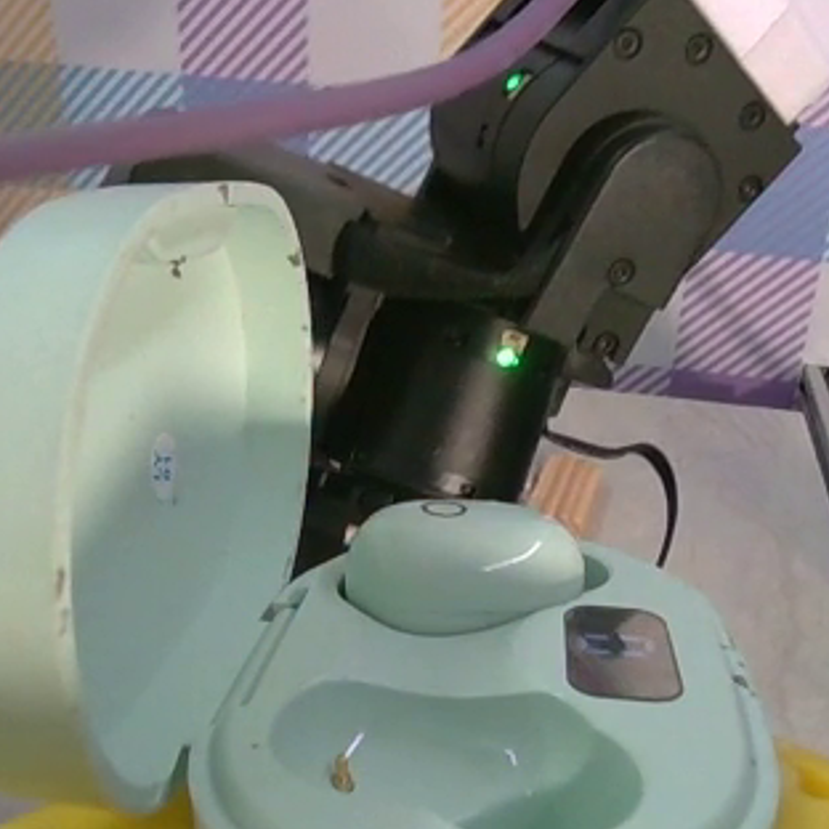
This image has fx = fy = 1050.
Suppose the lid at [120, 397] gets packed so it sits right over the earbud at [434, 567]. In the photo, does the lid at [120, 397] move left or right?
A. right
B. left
A
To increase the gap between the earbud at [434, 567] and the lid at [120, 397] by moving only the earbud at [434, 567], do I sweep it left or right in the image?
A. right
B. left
A
